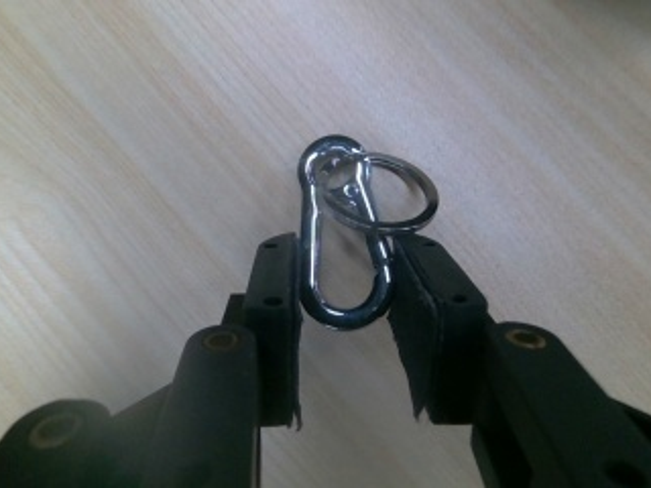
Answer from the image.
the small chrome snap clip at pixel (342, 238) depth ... 10.7 centimeters.
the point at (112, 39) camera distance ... 12.1 centimeters.
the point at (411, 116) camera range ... 12.0 centimeters.
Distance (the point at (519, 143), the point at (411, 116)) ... 3.0 centimeters.
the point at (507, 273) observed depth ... 12.3 centimeters.
